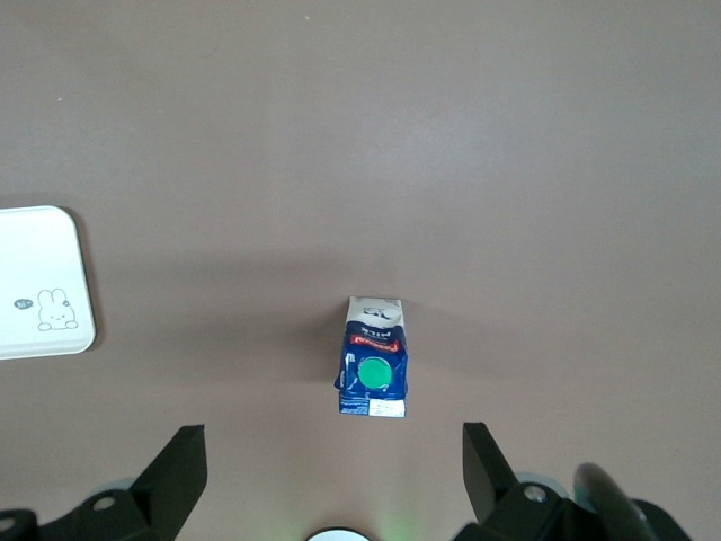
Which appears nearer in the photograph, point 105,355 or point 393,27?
point 393,27

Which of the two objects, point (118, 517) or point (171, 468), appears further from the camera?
point (171, 468)

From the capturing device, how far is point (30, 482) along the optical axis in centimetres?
70.1

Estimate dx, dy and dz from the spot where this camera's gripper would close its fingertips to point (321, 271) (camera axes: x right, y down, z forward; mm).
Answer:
(-50, -62, 479)

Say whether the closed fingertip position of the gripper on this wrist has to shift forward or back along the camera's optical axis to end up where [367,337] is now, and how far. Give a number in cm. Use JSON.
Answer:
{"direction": "forward", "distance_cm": 33.7}

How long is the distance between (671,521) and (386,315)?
48.3 cm

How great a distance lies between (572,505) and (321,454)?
64.5cm

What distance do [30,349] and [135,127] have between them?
14.67 inches

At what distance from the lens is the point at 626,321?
659 millimetres

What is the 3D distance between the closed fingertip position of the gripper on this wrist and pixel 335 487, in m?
0.62

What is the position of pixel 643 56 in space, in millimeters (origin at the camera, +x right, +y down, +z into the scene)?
(385, -295, 592)

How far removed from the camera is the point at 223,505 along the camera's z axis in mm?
710

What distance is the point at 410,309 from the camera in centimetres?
65.4

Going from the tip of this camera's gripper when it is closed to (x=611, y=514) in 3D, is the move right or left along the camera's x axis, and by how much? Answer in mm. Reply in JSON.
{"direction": "right", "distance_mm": 67}

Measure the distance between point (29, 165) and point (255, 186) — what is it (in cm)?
32.1

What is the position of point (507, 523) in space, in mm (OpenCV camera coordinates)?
(32, 55, 94)

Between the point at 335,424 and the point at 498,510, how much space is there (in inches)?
24.23

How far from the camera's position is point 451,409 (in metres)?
0.68

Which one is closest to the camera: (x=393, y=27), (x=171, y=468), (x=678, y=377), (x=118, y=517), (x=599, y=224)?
(x=118, y=517)

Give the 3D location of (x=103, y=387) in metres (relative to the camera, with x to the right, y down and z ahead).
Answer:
(-0.404, 0.179, 0.673)

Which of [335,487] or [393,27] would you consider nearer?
[393,27]

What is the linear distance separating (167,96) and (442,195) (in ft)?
1.34

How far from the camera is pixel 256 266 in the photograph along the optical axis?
2.103 feet

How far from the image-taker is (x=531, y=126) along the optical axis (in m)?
0.61

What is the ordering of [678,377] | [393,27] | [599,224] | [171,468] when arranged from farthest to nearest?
[678,377] → [599,224] → [393,27] → [171,468]

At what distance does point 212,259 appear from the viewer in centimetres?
63.9

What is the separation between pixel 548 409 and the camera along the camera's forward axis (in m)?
0.68
